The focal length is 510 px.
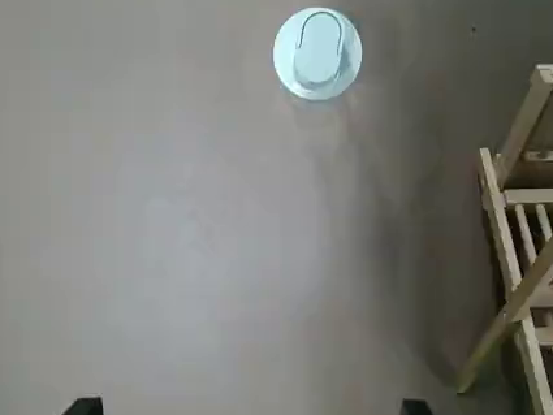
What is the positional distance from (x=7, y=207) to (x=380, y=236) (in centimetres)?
44.3

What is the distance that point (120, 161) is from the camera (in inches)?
23.12

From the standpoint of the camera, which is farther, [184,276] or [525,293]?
[184,276]

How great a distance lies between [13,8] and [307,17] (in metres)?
0.403

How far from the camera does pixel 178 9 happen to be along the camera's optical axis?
557 millimetres

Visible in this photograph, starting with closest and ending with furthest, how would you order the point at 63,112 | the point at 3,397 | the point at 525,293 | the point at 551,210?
the point at 525,293, the point at 551,210, the point at 63,112, the point at 3,397

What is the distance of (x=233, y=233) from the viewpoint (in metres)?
0.598

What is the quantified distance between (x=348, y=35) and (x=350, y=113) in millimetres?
246

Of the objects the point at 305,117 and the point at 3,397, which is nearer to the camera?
the point at 305,117

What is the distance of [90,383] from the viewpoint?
63.5 centimetres

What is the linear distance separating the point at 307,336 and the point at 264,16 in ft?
1.222

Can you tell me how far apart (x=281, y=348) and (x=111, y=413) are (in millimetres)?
242

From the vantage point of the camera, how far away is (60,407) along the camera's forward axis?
642 mm

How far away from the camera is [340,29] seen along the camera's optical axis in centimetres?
31.6

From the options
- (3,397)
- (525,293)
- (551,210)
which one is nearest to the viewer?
(525,293)

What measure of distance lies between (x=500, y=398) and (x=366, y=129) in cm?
37.9

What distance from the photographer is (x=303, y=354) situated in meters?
0.620

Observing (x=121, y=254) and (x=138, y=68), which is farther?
(x=121, y=254)

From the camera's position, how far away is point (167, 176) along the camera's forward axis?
589 millimetres

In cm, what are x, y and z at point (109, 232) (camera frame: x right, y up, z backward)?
(-19.8, -3.0, -60.2)

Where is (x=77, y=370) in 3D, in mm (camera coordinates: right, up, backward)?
(-255, -208, -633)

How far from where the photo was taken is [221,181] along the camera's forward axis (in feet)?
1.930

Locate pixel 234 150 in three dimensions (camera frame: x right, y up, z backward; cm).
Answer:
(-4.7, 6.4, -58.2)
